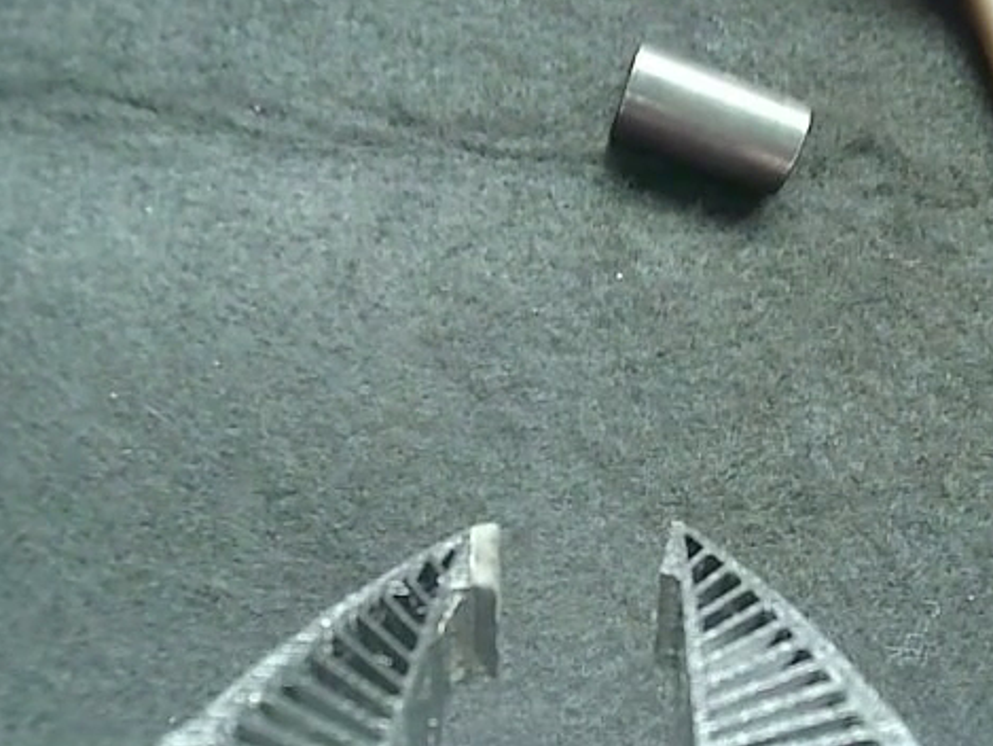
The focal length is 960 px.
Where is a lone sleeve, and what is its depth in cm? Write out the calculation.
Location: (714, 115)
Edges: (623, 92), (798, 155)
Size in pixels = √((798 − 623)² + (155 − 92)²) = 186 px
Physical size ≈ 3.3 cm
Depth = focal length × physical size / size in pixels = 960 × 3.3 / 186 = 17.0 cm
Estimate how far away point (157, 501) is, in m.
0.148
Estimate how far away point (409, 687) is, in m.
0.105
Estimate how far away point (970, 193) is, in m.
0.190
